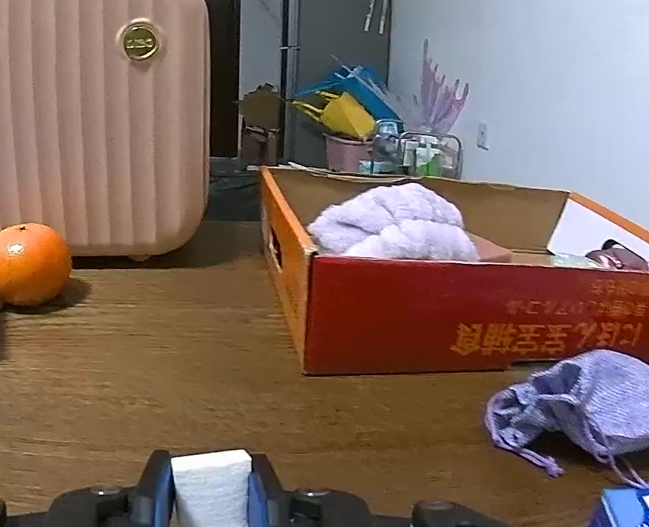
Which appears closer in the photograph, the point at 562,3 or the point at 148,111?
the point at 148,111

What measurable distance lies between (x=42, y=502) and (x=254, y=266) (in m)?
0.29

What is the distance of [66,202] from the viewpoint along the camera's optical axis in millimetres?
399

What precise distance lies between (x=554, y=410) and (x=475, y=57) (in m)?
1.93

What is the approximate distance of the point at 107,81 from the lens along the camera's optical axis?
1.232 ft

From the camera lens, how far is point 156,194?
414mm

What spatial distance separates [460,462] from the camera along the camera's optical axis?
0.836ft

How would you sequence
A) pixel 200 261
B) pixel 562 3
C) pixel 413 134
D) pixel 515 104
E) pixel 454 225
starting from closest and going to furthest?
1. pixel 454 225
2. pixel 200 261
3. pixel 562 3
4. pixel 515 104
5. pixel 413 134

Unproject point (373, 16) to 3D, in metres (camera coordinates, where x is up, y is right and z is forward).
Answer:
(1.332, 0.309, 2.862)

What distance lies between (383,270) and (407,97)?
2548 millimetres

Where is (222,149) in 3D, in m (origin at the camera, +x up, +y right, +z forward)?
(0.986, -0.850, 4.735)

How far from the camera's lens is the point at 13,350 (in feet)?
0.98

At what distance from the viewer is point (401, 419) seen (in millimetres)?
283

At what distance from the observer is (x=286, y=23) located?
2879mm

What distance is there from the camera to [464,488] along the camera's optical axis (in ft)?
0.78

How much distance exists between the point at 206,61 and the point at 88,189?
0.13 m

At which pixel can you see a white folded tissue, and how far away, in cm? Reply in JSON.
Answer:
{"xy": [215, 522], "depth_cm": 13.1}

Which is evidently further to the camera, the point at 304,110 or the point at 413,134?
the point at 304,110
